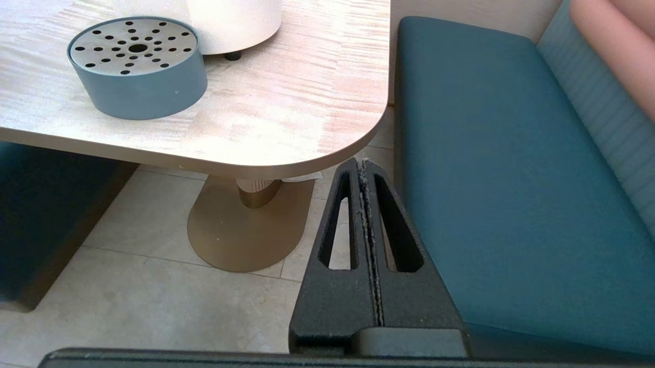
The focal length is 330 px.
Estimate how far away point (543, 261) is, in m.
0.633
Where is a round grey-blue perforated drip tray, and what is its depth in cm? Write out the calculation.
Pixel: (135, 56)
Endpoints: (82, 82), (199, 52)
Apparent size = √((199 - 82)² + (82 - 52)²) = 121 px
True size ≈ 10.9 cm
Distance from the camera = focal length × true size / apparent size = 330 × 10.9 / 121 = 29.7 cm
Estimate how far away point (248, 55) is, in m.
0.426
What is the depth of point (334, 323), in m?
0.071
